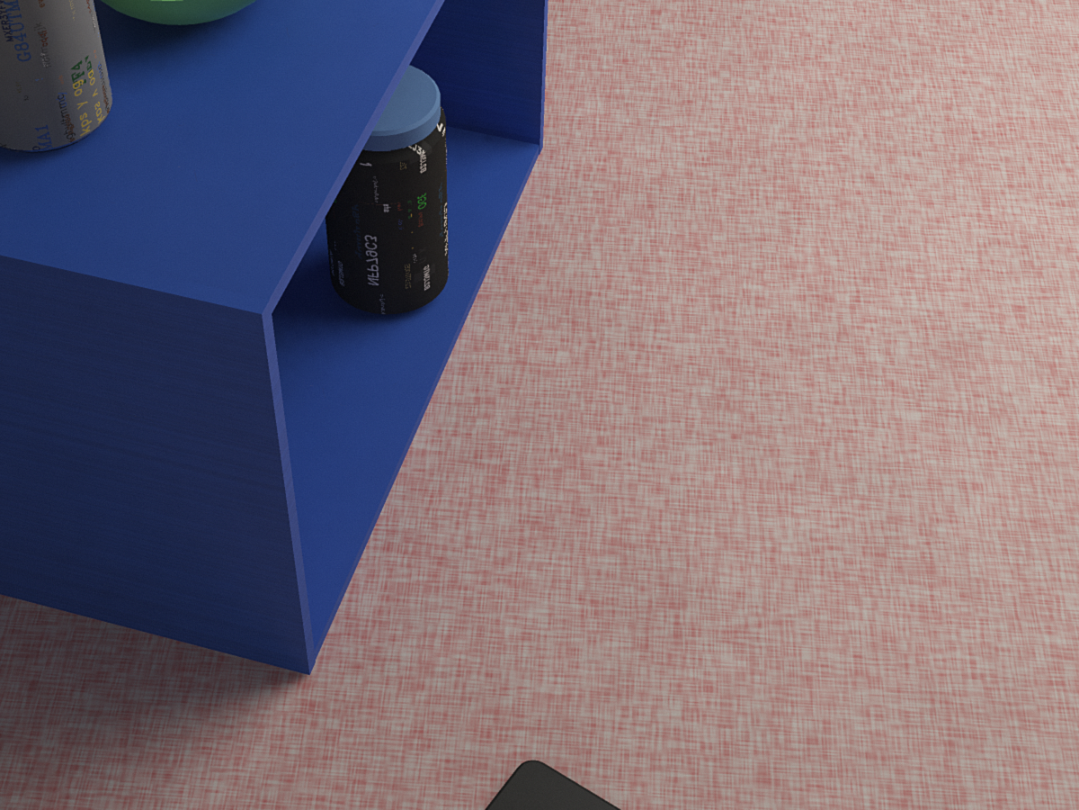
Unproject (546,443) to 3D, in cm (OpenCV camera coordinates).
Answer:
(0.4, 2.3, 103.8)

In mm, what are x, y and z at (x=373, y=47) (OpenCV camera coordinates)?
(-82, -177, 845)

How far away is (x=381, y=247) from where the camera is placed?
3.425ft

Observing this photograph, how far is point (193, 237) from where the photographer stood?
0.750 m

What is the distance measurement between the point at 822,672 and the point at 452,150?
0.475 m

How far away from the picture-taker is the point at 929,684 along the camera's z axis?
0.930m

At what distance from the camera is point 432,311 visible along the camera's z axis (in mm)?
1098

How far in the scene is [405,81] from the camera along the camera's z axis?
3.329 feet

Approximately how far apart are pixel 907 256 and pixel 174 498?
1.820 feet

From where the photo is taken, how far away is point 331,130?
801mm

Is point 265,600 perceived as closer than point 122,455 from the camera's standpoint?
No

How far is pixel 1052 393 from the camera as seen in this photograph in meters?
1.077

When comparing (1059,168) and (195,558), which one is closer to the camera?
(195,558)

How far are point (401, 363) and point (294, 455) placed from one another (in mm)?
97

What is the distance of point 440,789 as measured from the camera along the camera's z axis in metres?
0.880

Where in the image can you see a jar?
(395, 207)

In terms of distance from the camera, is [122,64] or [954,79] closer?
[122,64]
